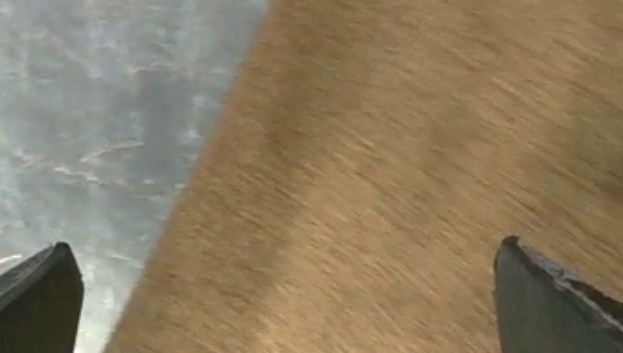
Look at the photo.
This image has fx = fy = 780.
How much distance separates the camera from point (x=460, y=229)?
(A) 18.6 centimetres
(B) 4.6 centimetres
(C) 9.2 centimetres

A

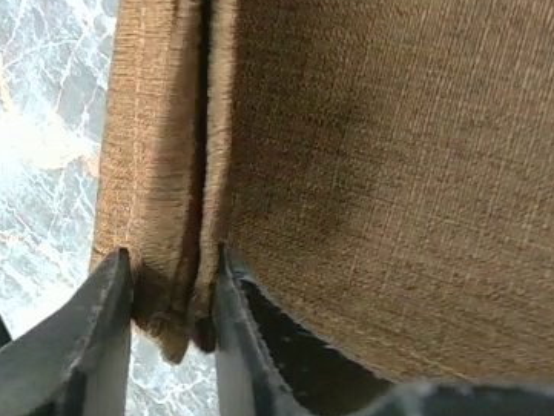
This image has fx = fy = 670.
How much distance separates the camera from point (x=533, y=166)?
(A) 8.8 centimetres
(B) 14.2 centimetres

B

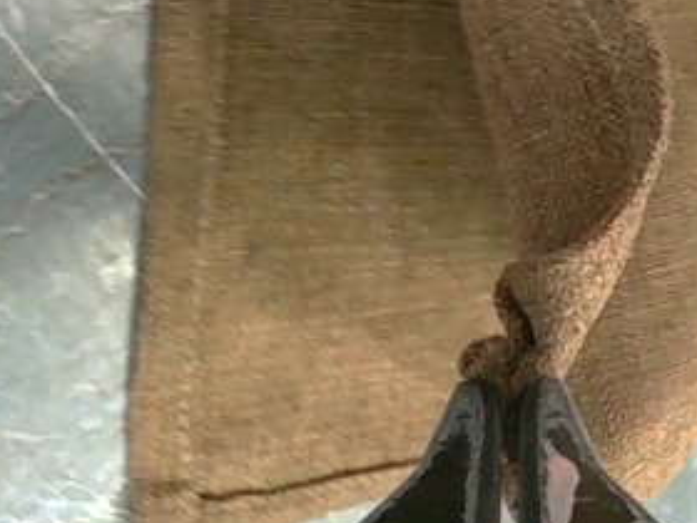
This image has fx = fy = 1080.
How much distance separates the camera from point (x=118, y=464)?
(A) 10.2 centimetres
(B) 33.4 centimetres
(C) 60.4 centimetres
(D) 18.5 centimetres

D

